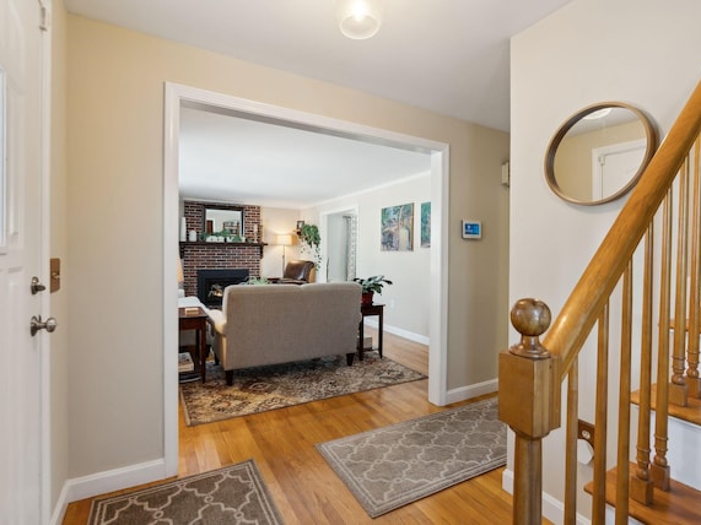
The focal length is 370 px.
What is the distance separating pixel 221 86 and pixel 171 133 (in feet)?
1.28

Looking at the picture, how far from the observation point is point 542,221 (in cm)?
166

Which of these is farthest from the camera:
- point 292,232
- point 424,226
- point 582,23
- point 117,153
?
point 292,232

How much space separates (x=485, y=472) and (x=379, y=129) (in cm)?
218

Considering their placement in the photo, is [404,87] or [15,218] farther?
[404,87]

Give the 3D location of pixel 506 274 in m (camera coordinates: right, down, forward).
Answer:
(1.35, 0.10, 3.11)

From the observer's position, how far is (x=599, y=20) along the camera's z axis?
1.45 meters

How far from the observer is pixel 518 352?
62 centimetres

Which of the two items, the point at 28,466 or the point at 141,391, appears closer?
the point at 28,466

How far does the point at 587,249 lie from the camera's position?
58.5 inches

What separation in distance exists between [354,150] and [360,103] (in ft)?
4.83

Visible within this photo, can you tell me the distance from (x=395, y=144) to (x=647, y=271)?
205 cm

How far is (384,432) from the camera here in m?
2.38

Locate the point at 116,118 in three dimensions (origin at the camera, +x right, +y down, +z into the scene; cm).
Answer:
(-113, -69, 180)

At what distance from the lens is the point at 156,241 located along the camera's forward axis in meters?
1.90

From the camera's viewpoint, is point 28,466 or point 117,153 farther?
point 117,153

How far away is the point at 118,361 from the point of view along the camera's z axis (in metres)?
1.83

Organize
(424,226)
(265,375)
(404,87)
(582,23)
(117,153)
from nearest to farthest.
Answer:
(582,23) → (117,153) → (404,87) → (265,375) → (424,226)

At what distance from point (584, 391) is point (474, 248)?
1.56 metres

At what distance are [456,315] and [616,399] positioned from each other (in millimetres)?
1473

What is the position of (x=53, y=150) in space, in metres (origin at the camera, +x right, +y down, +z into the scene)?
(-1.18, -0.45, 1.50)

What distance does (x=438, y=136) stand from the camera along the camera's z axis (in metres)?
2.74

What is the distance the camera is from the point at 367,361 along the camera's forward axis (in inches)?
155
